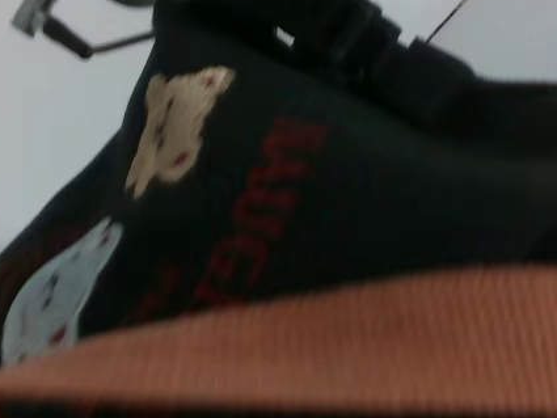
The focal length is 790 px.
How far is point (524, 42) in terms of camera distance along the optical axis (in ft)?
2.514

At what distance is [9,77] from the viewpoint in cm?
69.4

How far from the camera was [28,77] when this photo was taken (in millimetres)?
701

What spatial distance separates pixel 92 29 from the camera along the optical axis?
0.709 meters

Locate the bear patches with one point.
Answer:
[176,127]

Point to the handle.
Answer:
(379, 341)

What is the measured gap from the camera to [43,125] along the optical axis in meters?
0.721

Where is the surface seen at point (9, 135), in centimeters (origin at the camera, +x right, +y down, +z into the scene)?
(-23.8, -6.5, 71.2)

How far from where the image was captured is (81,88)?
2.373ft

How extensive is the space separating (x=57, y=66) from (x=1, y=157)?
96 millimetres

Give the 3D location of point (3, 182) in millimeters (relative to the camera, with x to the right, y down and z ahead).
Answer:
(-249, -24, 725)

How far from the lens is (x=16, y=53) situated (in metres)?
0.690

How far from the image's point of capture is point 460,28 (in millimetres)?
831
